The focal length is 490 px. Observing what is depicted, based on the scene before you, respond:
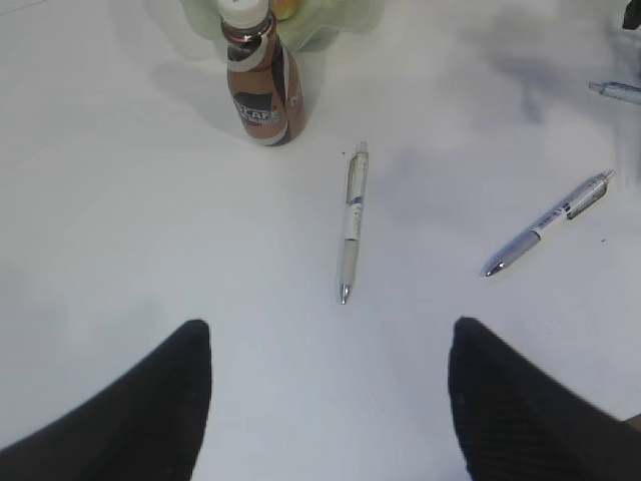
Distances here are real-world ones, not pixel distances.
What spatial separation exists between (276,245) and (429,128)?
0.580ft

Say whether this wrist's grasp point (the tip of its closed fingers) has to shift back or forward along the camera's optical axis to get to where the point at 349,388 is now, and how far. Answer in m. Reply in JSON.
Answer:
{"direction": "forward", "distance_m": 0.267}

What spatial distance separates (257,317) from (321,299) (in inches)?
2.14

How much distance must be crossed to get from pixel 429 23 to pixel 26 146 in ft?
1.33

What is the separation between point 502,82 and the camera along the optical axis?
1.536ft

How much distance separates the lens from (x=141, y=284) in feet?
1.38

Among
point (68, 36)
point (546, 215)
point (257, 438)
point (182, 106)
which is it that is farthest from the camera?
point (68, 36)

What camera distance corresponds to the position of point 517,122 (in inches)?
17.89

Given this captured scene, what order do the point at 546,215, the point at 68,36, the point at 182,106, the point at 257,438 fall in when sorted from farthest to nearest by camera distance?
the point at 68,36 → the point at 182,106 → the point at 546,215 → the point at 257,438

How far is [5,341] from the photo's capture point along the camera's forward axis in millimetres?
410

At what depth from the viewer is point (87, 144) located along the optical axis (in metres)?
0.46

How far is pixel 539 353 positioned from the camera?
0.39 metres

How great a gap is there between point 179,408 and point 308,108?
398mm

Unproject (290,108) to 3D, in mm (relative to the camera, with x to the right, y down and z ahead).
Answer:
(-25, -96, 407)

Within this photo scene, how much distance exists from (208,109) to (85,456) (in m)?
0.43

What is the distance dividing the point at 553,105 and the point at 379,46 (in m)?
0.17

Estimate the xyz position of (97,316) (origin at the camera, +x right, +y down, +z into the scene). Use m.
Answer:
(-0.186, 0.076, 0.414)

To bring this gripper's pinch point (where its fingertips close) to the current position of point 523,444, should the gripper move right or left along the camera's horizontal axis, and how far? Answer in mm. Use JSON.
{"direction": "right", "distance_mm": 31}

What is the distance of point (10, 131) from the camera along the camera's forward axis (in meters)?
0.47

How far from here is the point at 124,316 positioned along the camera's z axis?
413mm

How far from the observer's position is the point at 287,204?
43.8 centimetres

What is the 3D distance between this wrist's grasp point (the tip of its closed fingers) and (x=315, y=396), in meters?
0.28

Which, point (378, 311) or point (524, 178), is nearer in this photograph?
point (378, 311)

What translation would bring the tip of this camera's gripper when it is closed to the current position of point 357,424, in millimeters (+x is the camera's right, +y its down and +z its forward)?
(25, 121, 259)

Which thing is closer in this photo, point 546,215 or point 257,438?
point 257,438

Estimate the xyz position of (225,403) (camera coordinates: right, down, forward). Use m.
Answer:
(-0.075, 0.140, 0.388)

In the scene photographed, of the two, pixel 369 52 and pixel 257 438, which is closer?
pixel 257 438
